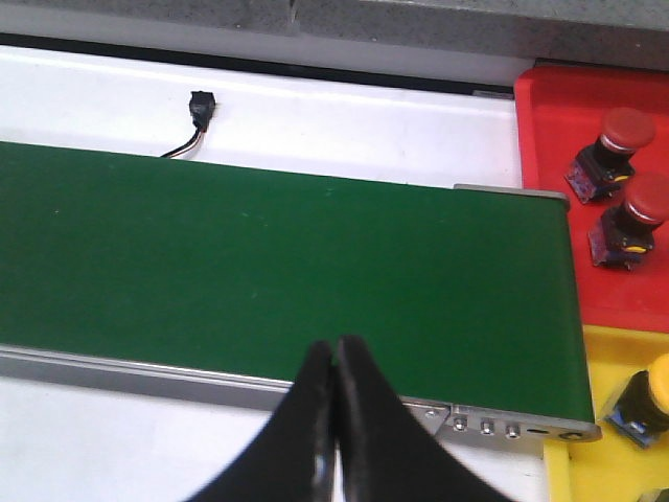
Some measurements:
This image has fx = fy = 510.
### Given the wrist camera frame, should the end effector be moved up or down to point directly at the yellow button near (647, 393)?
Down.

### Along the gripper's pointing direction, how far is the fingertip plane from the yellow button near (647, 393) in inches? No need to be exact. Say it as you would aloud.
Six inches.

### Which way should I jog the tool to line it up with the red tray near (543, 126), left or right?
Right.

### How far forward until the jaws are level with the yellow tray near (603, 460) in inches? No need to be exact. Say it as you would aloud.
Six inches.

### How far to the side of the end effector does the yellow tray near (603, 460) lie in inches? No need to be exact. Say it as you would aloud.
Right: seven inches.

